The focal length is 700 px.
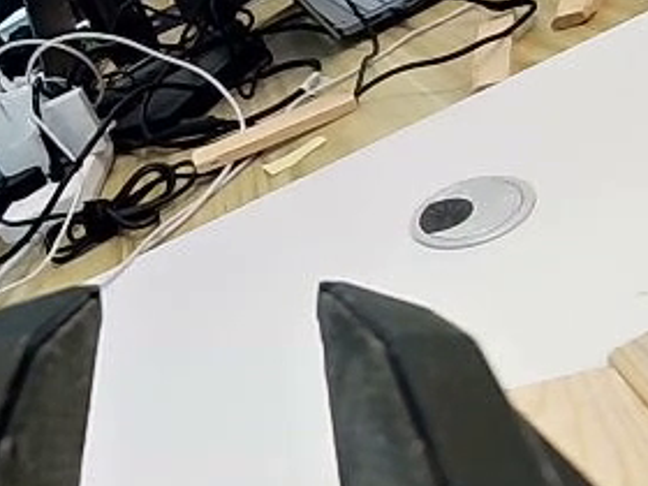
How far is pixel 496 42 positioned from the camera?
52.4 centimetres

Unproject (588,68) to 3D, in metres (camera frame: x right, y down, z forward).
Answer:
(0.149, -0.100, 0.439)

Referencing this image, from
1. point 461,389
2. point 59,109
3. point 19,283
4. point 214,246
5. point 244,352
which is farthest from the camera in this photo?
point 59,109

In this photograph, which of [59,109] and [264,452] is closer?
[264,452]

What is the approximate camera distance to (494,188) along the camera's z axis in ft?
1.213

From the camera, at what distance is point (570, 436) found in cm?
21.2

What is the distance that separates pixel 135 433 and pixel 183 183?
291 mm

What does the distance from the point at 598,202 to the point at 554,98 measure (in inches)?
4.48

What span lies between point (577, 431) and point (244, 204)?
32.2cm

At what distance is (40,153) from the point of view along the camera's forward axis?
2.160 feet

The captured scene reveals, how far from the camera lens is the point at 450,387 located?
7.2 cm

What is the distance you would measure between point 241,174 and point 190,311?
185 millimetres

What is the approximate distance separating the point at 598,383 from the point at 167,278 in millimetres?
267

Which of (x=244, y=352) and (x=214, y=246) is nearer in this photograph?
(x=244, y=352)

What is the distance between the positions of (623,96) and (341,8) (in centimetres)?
43.6

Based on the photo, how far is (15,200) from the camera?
2.119 ft

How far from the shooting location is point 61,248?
54.6 cm

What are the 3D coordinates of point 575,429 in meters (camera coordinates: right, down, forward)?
(0.070, 0.053, 0.214)

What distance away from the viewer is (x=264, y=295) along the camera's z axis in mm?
368

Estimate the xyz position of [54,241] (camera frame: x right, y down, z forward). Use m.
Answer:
(-0.214, -0.001, 0.533)

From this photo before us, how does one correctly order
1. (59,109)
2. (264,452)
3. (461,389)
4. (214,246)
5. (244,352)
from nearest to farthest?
(461,389) < (264,452) < (244,352) < (214,246) < (59,109)

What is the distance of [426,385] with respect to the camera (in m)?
0.072
